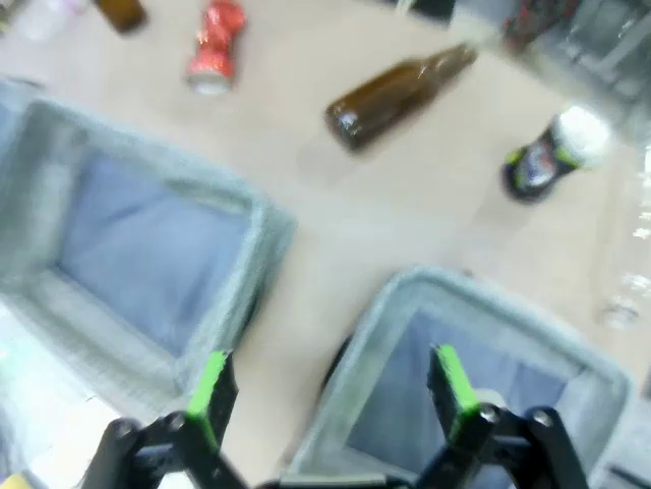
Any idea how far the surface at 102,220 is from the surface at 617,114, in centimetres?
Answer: 200.8 cm
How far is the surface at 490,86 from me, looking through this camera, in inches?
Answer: 14.9 in
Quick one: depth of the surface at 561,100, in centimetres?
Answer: 37.6 cm
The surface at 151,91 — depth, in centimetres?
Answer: 38.8 cm
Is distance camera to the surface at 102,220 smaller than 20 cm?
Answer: no
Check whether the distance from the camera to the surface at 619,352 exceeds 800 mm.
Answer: no
